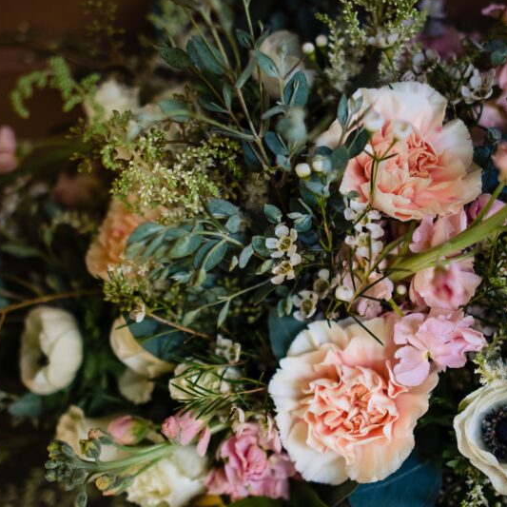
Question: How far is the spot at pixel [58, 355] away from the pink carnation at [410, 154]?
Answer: 20.9 cm.

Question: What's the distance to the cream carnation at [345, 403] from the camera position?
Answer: 38.8 cm.

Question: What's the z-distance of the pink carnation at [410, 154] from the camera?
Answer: 37.8 cm.

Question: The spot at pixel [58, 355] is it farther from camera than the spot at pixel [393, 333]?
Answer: Yes.

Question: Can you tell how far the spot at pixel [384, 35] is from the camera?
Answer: 40.5 cm.

